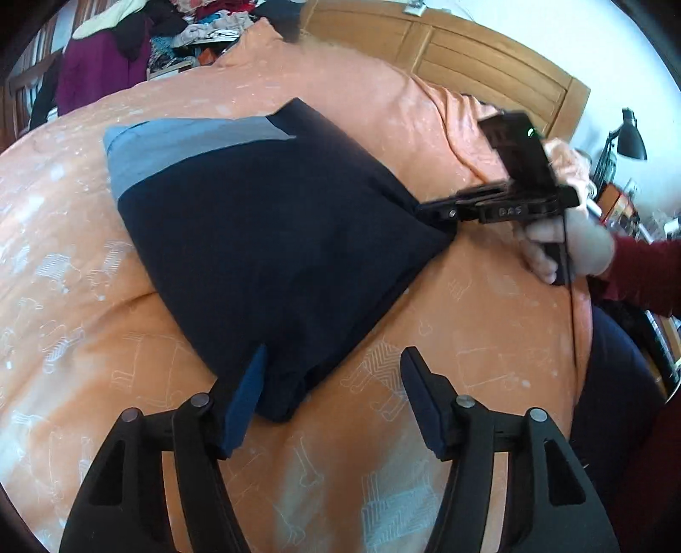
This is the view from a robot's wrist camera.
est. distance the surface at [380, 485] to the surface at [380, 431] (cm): 3.0
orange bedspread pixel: [477, 323]
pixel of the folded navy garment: [273, 238]
